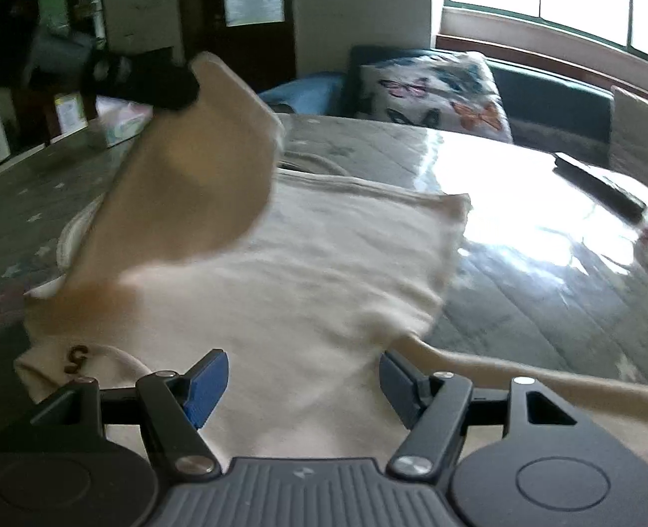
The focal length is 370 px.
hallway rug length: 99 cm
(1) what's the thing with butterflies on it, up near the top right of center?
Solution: a cushion
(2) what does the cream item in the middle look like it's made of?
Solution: It looks like soft woven or knit fabric.
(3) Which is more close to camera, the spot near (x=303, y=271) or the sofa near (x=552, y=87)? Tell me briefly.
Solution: The spot near (x=303, y=271) is nearer the lens.
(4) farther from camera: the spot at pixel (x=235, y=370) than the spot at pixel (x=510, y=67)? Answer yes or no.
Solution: no
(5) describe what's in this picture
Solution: A cream cloth item is spread on a shiny grey patterned table with one part lifted by a dark gripper at the top left, while another black gripper sits along the bottom edge and a blue sofa with cushions is in the background.
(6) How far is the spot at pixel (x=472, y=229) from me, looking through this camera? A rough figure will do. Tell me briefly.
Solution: The camera is 323mm from the spot at pixel (x=472, y=229).
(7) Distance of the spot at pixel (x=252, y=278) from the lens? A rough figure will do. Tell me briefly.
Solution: Its depth is about 265mm.
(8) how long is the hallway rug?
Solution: 99 cm
